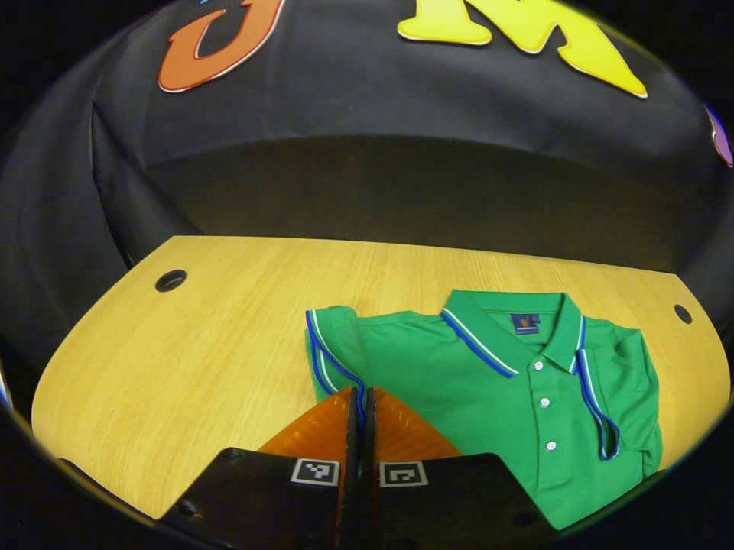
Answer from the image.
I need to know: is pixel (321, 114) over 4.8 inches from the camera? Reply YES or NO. YES
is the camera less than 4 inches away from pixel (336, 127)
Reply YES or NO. NO
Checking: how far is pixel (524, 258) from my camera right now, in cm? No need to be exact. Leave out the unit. 31
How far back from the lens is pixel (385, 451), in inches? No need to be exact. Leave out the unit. 3
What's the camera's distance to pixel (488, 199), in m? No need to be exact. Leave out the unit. 0.26
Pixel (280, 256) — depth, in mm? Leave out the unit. 325
